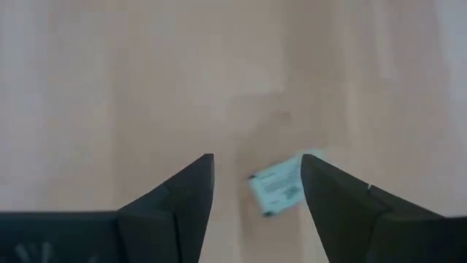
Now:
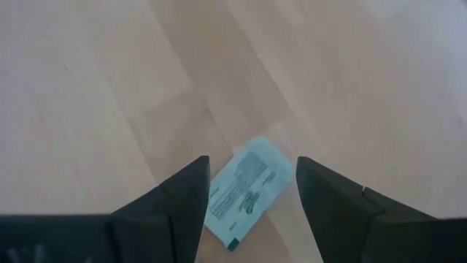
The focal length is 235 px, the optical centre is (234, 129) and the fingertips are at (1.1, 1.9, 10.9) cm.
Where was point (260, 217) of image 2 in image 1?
[293, 204]
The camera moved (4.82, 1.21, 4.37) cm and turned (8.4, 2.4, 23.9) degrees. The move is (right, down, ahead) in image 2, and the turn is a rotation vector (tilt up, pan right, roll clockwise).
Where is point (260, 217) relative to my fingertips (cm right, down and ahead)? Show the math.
Match in image 1: (293, 204)
Lens distortion: small
Corrected for the turn = (293, 204) rotated by (-8.4, -2.4, -23.9) degrees = (319, 211)
Disparity in x = 319 − 260 = 59 px
Pixels from centre = 319 − 234 = 85 px
Depth = (focal length × move right − pixels from centre × move ahead) ÷ disparity = (235 × 4.82 − 85 × 4.37) ÷ 59 = (1132.7 − 371.45) ÷ 59 = 761.25 ÷ 59 = 12.9 cm
Right of the camera = (x − centre x) × depth ÷ focal length = (260 − 234) × 12.9 ÷ 235 = 1.4 cm
Down from the camera = (y − centre y) × depth ÷ focal length = (217 − 129) × 12.9 ÷ 235 = 4.8 cm
Offset = (right, down, depth) − fingertips = (1.4, 4.8, 12.9) − (1.1, 1.9, 10.9) = (0.3, 2.9, 2.0) cm
Between the fingers? no
